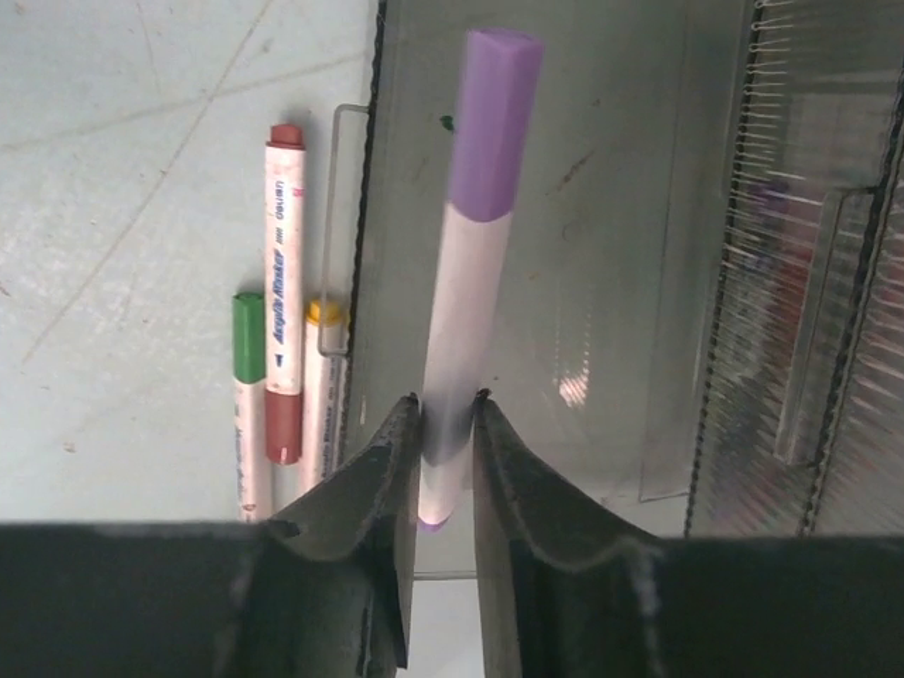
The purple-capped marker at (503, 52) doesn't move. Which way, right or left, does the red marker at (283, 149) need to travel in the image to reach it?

right

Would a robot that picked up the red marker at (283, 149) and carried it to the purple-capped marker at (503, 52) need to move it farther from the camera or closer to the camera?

closer

